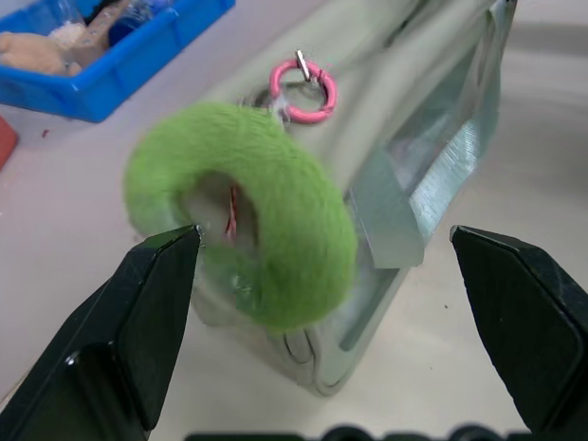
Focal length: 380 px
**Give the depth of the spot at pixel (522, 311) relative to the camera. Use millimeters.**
That's 74 millimeters.

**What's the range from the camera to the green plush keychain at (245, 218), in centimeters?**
11.0 centimeters.

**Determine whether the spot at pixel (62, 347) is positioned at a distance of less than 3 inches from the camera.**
Yes.

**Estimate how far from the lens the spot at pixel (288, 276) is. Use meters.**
Looks like 0.097 meters.

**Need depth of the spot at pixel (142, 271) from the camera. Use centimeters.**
Somewhere near 7.2 centimeters.

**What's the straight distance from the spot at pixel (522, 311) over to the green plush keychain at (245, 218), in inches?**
About 2.9 inches.

